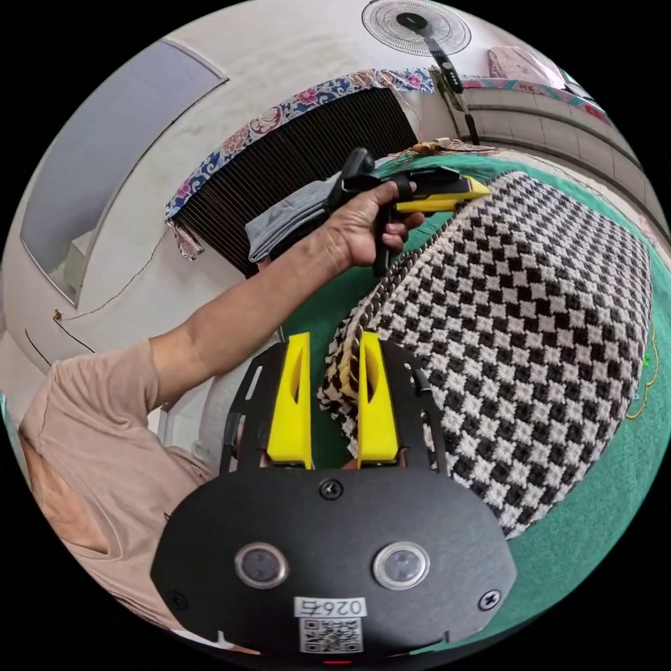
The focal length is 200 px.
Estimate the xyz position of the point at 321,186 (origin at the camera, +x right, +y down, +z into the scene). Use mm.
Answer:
(-63, -601, 634)

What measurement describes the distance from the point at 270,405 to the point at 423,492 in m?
0.06

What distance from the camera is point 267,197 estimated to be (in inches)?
30.65

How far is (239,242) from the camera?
0.88 m

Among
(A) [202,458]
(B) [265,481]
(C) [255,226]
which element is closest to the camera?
(B) [265,481]

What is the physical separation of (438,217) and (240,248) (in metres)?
0.96

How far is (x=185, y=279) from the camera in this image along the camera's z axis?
923 mm

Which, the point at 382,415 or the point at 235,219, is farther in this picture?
the point at 235,219

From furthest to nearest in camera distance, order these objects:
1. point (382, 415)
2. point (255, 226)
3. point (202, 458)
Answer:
1. point (255, 226)
2. point (202, 458)
3. point (382, 415)

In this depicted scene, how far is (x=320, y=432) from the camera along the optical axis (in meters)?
0.21

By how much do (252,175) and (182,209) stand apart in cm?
37.6

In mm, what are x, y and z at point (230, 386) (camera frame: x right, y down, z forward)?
(-158, 69, 260)

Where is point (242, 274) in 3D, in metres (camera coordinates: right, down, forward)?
(-0.568, -0.392, 1.066)

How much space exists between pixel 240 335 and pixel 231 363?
0.05 meters

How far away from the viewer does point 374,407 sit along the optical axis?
74mm

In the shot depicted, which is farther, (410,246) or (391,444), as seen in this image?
(410,246)

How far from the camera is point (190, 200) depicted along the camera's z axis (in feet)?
2.07

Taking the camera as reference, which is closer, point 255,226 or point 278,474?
point 278,474

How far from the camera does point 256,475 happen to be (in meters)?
0.05

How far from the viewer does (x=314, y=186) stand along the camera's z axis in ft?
2.10

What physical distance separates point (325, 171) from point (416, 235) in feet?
2.72

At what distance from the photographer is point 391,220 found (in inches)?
7.52

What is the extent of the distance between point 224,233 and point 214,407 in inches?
36.24
